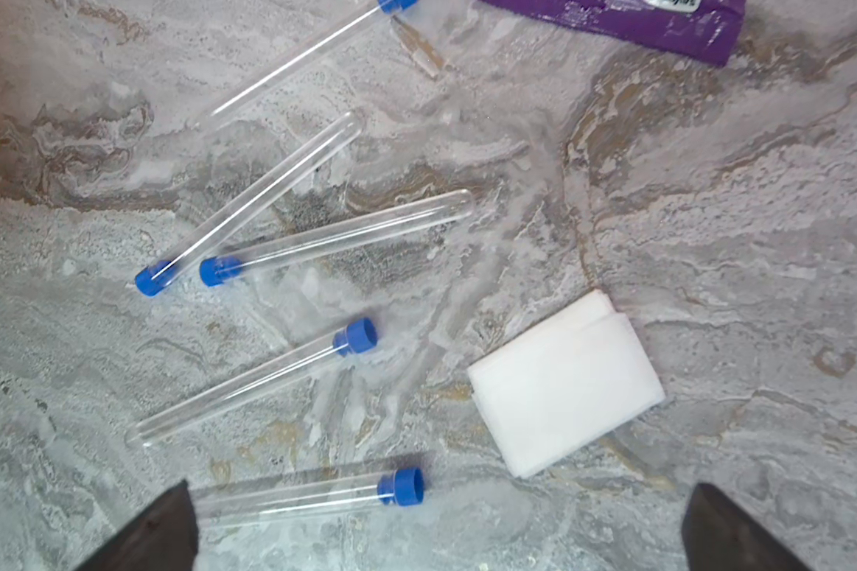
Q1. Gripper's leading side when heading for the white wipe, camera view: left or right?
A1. right

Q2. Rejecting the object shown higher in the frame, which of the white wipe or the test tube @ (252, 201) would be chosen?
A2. the white wipe

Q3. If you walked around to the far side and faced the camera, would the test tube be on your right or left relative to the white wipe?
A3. right

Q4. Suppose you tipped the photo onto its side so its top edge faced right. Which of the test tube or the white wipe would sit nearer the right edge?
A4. the test tube

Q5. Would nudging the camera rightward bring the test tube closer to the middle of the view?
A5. no

